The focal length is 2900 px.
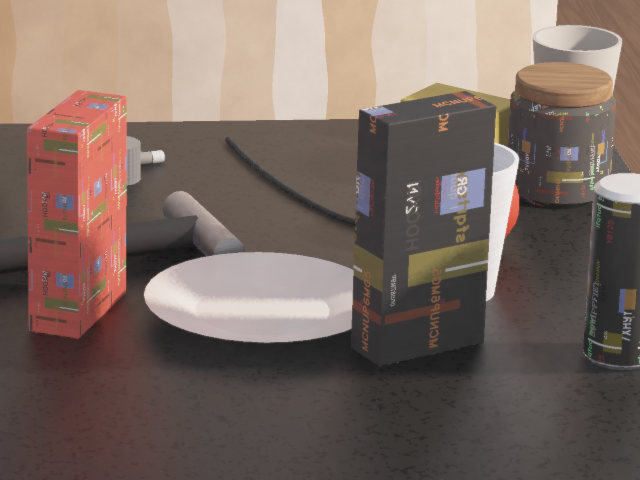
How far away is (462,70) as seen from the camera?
283.5 centimetres

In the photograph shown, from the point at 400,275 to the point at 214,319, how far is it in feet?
0.526

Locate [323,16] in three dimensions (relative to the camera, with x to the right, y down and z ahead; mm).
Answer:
(3, -215, 2797)

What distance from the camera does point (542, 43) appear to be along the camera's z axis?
245.4cm

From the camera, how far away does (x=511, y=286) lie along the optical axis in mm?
2227

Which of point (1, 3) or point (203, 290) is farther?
point (1, 3)

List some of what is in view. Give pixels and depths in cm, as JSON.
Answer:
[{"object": "box", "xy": [422, 226], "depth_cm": 205.5}]

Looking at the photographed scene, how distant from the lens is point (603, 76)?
94.13 inches

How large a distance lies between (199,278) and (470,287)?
0.223 meters

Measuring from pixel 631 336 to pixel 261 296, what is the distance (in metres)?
0.291

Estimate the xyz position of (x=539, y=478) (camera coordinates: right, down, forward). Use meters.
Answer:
(0.145, 0.157, 1.913)

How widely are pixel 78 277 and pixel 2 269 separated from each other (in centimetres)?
14.3

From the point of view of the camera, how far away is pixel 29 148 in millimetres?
2066

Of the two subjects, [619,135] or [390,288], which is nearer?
[390,288]

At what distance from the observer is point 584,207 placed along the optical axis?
2.393 metres

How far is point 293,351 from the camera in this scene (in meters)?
2.098

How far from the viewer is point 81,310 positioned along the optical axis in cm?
210.5

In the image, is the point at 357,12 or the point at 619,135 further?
the point at 619,135
